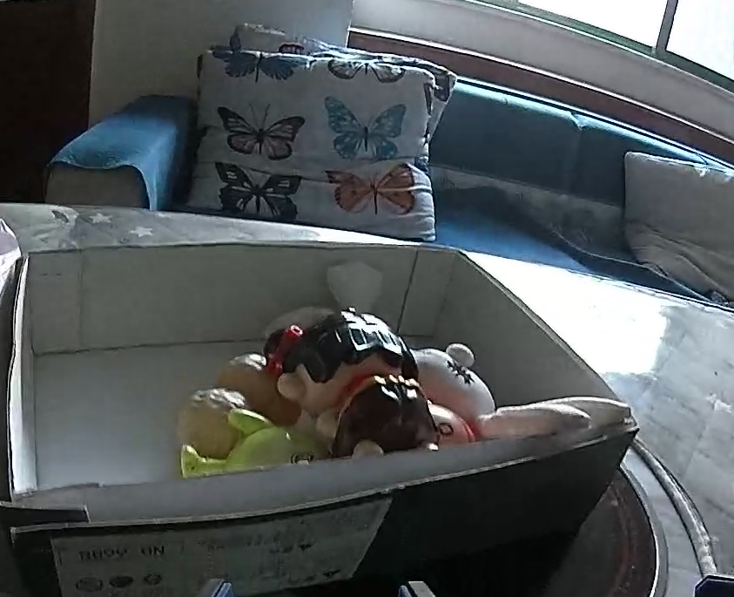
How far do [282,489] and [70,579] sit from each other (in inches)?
3.09

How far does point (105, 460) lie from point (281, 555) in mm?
112

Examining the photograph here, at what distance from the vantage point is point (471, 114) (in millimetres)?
1851

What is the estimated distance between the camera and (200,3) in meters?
1.765

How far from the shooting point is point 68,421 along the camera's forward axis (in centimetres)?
29.8

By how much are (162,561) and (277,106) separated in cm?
149.4

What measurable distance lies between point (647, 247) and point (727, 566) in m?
1.719

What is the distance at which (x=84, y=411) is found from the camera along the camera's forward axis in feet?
1.003

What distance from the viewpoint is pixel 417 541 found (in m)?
0.251

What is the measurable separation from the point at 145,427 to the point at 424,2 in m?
2.404

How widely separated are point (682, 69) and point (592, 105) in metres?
0.787

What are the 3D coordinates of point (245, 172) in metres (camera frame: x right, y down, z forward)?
(-0.289, -0.312, 1.546)

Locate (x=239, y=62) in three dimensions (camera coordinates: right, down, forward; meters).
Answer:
(-0.307, -0.615, 1.562)

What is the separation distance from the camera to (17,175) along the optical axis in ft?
6.636

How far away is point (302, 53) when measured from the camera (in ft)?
5.481

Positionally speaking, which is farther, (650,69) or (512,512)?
(650,69)

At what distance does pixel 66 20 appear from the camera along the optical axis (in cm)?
184.9

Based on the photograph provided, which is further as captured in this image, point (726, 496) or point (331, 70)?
point (331, 70)

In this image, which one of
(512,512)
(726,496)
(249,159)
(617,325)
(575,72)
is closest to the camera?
(512,512)

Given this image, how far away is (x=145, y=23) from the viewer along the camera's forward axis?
1.768m

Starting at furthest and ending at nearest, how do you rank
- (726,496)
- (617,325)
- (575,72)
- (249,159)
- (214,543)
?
(575,72) > (249,159) > (617,325) > (726,496) > (214,543)

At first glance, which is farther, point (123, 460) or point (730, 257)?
point (730, 257)

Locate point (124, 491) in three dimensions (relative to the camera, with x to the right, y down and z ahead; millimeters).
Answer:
(-75, 57, 183)
